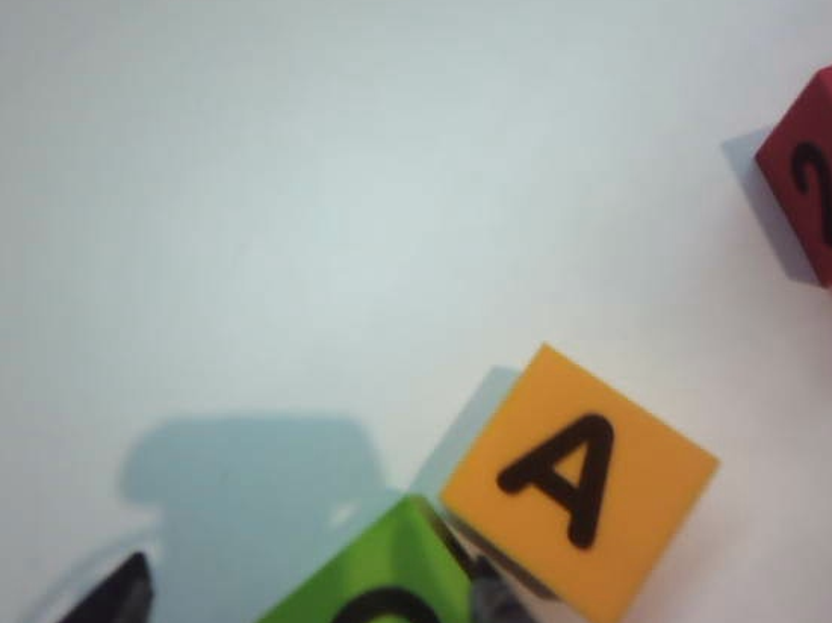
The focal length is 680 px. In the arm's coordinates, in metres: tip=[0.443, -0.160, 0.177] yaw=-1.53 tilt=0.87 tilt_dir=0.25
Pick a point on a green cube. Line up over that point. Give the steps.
Green cube: pixel (377, 613)
Where the gripper would land: (411, 568)
Offset right in the image ≈ -0.008 m
Offset up in the image ≈ -0.011 m
Image right, in the arm's axes = (cos(yaw), sin(yaw)) = (cos(-1.53), sin(-1.53)) = (0.041, -0.999)
Image up, in the arm's axes = (-sin(yaw), cos(yaw)) = (0.999, 0.041)
Move = offset right * image right + offset up * image up = -0.008 * (0.041, -0.999) + (-0.011) * (0.999, 0.041) = (-0.011, 0.008) m
Goal = tip + move = (0.443, -0.160) + (-0.011, 0.008) = (0.432, -0.152) m
Length of the move = sqrt((-0.011)^2 + 0.008^2) = 0.014 m
Lined up before moving (within 0.02 m)? 0.014 < 0.02, so yes
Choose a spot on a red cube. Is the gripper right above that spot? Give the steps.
Red cube: pixel (814, 174)
Where the gripper would land: (411, 568)
Offset right in the image ≈ 0.116 m
Offset up in the image ≈ 0.112 m
Image right, in the arm's axes = (cos(yaw), sin(yaw)) = (cos(-1.53), sin(-1.53)) = (0.041, -0.999)
Image up, in the arm's axes = (-sin(yaw), cos(yaw)) = (0.999, 0.041)
Move = offset right * image right + offset up * image up = 0.116 * (0.041, -0.999) + 0.112 * (0.999, 0.041) = (0.117, -0.111) m
Goal = tip + move = (0.443, -0.160) + (0.117, -0.111) = (0.560, -0.271) m
Length of the move = sqrt(0.117^2 + (-0.111)^2) = 0.161 m
Lined up (within 0.02 m)? 0.161 >= 0.02, so no
